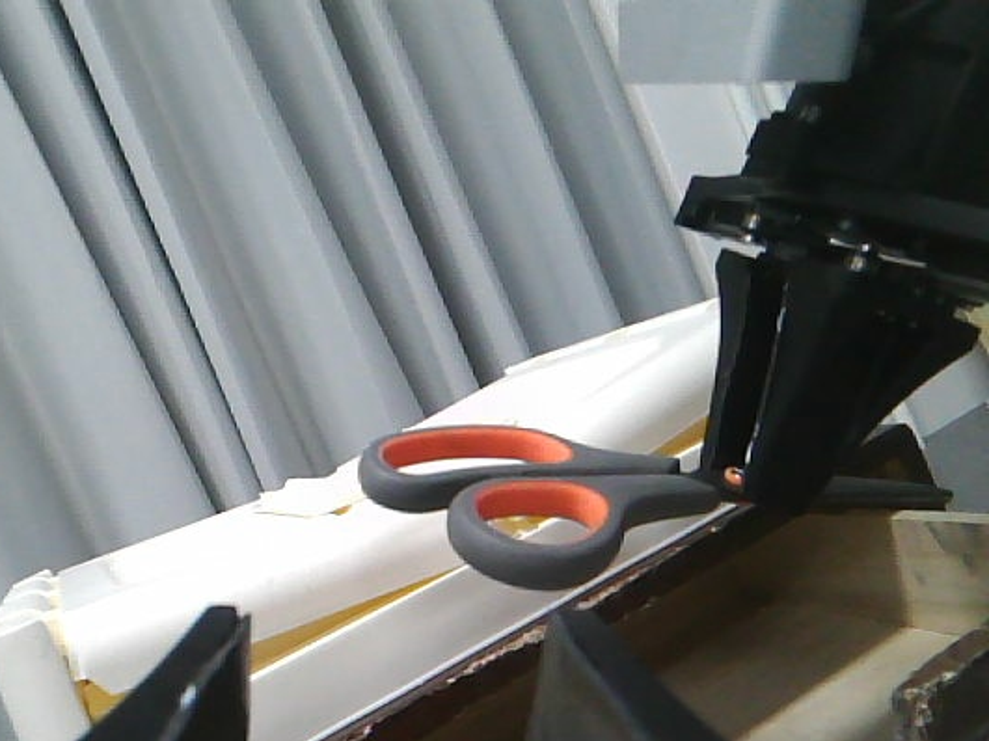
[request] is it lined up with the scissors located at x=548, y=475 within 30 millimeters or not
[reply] no
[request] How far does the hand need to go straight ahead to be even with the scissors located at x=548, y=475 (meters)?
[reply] 0.133 meters
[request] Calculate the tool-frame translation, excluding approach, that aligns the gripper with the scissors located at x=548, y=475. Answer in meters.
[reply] right by 0.045 meters, down by 0.034 meters
